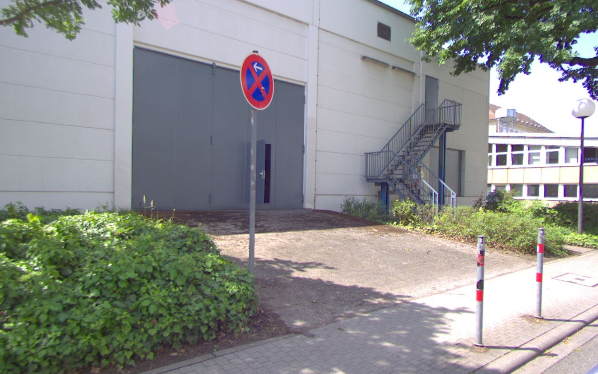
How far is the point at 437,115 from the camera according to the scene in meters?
18.1

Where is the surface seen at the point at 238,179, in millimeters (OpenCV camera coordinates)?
(-1877, -229, 11754)

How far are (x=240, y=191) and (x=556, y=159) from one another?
113 feet

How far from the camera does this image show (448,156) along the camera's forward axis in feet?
56.5

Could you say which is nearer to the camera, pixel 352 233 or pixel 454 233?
pixel 352 233

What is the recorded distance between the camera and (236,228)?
8.31 meters

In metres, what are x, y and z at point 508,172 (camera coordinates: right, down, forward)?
(17.30, -1.19, 32.93)

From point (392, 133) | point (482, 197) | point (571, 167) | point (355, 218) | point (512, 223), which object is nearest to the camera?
point (512, 223)

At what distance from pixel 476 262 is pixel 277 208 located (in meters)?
6.57

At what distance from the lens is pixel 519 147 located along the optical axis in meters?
38.1

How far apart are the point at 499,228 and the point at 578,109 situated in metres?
4.94

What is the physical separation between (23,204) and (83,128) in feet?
6.92

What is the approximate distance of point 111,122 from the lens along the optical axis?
939cm

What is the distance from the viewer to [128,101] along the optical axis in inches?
377

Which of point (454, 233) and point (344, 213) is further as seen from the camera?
point (344, 213)

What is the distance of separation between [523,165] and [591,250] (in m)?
25.1

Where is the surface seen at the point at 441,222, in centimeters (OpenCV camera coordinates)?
(372, 90, 1031)

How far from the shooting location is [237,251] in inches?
255

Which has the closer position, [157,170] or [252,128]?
[157,170]

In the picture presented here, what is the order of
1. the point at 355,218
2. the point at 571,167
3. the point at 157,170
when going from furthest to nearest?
the point at 571,167, the point at 355,218, the point at 157,170

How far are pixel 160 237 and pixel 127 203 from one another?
561 cm

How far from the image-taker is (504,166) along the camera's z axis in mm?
33087

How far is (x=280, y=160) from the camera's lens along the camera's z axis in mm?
12748
